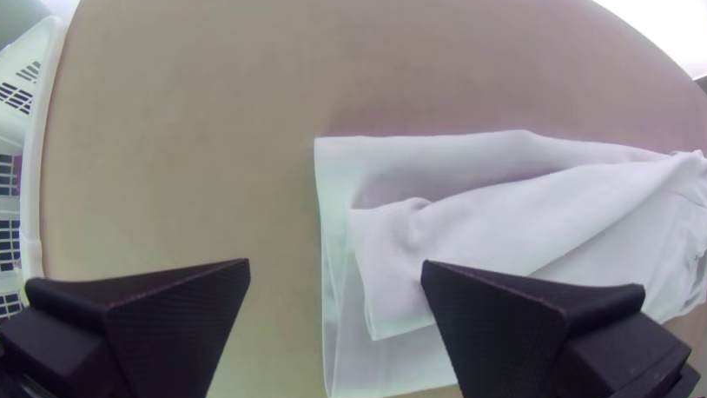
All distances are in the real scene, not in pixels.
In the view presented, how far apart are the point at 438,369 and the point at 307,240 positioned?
0.335ft

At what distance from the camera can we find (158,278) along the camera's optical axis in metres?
0.061

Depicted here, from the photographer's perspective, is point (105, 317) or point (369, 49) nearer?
point (105, 317)

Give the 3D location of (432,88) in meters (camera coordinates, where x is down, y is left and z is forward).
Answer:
(-0.070, -0.052, 0.178)

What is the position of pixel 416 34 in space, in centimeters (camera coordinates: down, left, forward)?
(-11.1, -4.4, 17.9)

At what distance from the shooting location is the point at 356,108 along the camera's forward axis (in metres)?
0.174

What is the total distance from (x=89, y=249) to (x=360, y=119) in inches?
8.53

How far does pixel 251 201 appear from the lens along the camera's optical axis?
0.167 m

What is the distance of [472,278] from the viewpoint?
78 millimetres

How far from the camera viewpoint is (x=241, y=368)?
0.534ft

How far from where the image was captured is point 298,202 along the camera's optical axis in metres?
0.169

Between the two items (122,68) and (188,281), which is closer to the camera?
(188,281)

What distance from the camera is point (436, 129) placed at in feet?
0.583

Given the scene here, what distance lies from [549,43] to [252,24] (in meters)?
0.238

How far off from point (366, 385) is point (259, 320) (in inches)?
2.96

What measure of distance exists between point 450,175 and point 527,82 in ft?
0.392

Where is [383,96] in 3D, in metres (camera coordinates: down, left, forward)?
(-0.062, -0.019, 0.175)

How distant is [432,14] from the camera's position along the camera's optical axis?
18.1cm

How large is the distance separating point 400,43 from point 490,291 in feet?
0.544

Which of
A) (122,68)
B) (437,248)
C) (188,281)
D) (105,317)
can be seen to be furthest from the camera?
(122,68)

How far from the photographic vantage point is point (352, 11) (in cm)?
17.6

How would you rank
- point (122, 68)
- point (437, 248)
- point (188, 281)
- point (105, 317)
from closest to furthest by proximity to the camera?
point (105, 317), point (188, 281), point (437, 248), point (122, 68)

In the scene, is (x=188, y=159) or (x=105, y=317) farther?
(x=188, y=159)
